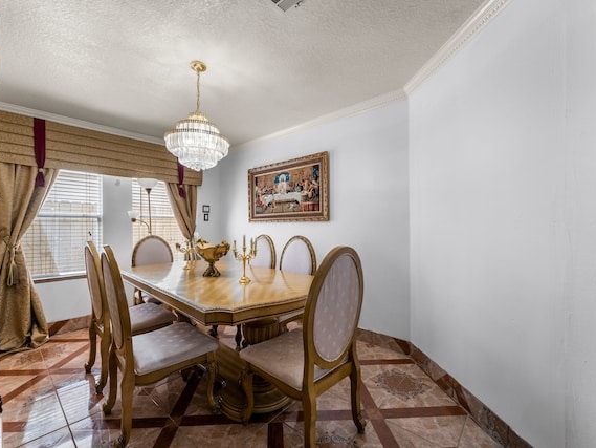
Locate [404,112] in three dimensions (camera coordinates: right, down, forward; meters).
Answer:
(1.00, -1.04, 2.50)

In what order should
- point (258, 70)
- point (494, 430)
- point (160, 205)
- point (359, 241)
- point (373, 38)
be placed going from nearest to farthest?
point (494, 430), point (373, 38), point (258, 70), point (359, 241), point (160, 205)

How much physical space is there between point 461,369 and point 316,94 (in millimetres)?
2503

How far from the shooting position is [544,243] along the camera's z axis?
126cm

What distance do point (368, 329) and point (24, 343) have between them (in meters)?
3.42

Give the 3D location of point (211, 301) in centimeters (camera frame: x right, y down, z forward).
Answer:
(-47, 42, 140)

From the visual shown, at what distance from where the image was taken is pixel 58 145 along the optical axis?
9.04 ft

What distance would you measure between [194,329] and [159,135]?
2.90 m

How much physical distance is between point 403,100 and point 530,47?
48.2 inches

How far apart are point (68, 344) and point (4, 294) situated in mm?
772

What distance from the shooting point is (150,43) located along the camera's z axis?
1.72 meters

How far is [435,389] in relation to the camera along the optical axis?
1.94 metres

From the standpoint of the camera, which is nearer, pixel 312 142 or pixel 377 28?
pixel 377 28

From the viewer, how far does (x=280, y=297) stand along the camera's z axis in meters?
1.48

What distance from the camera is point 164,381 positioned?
77.3 inches

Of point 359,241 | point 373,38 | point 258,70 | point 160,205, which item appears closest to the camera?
point 373,38

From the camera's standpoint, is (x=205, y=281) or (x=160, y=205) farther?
(x=160, y=205)

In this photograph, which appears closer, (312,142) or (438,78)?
(438,78)

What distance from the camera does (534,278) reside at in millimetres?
1308

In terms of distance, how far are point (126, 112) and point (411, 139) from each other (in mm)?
2965

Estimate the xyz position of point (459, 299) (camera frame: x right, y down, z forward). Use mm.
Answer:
(1089, 511, 1817)

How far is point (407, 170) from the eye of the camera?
2.47m

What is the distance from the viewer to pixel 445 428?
156 cm
